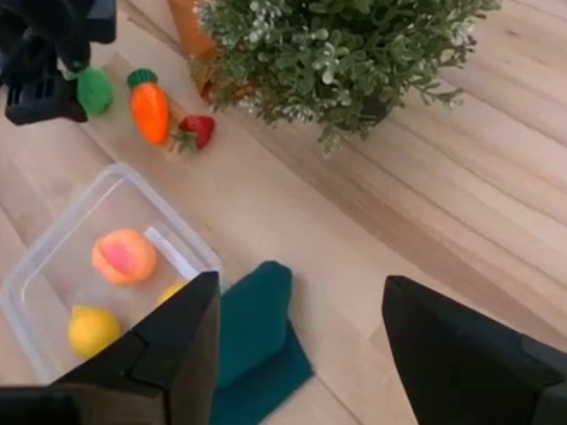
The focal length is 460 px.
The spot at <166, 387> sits 0.06 metres from the camera.
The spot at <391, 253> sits 0.37 metres from the camera.
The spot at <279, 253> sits 0.40 metres from the camera.
